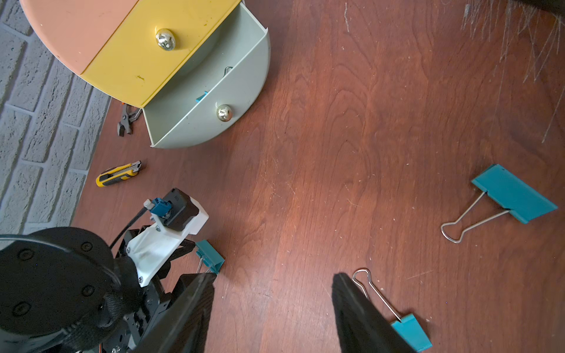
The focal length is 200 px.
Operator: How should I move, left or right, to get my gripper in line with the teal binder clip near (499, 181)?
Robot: right
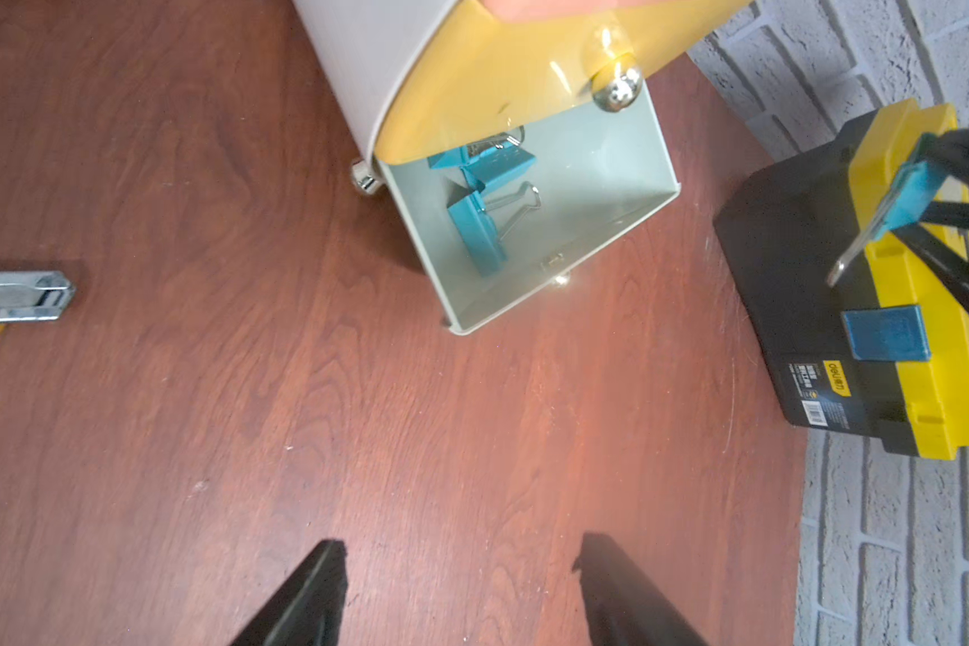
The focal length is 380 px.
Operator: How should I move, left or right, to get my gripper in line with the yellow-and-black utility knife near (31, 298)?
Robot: left
